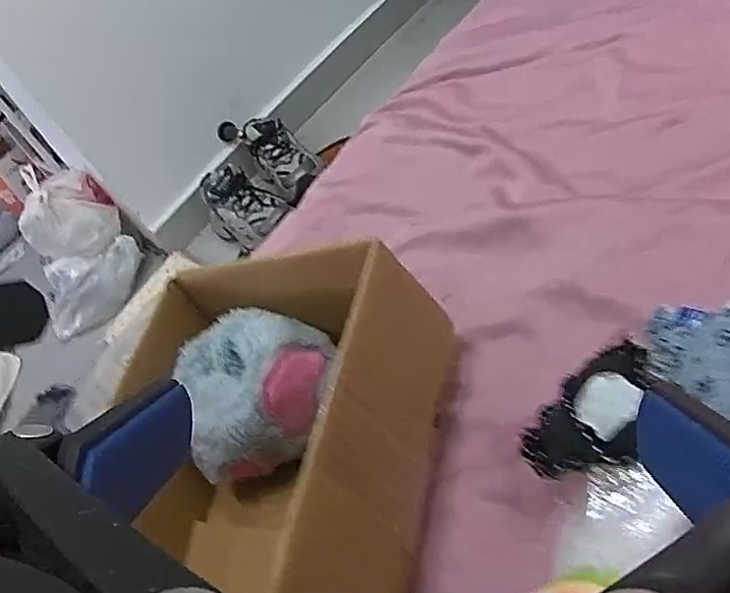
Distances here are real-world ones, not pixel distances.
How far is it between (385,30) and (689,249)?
1471mm

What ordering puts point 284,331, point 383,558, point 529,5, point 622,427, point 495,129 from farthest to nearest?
1. point 529,5
2. point 495,129
3. point 284,331
4. point 383,558
5. point 622,427

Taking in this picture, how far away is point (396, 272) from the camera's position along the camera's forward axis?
0.377 meters

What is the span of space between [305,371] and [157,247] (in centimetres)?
121.2

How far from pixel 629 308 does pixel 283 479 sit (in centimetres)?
21.7

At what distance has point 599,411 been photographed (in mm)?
301

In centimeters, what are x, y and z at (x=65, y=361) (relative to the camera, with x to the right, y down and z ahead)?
(-62.0, 14.6, 149.4)

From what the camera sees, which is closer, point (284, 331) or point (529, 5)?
point (284, 331)

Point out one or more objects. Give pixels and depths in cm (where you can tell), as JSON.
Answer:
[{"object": "clear plastic pack", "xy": [611, 524]}, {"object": "blue patterned cloth", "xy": [728, 351], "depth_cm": 29.1}, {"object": "box", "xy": [392, 351], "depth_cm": 36.2}]

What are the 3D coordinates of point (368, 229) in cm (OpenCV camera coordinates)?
(0.2, -4.7, 53.8)

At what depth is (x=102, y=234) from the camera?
1.473 m

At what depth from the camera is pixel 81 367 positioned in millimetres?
1448

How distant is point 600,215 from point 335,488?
0.753 feet

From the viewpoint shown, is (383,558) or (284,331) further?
(284,331)

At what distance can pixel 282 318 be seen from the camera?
1.400 feet

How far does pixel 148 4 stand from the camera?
137.5 cm

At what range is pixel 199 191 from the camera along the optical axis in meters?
1.535

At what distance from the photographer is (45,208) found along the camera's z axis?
140.6 cm
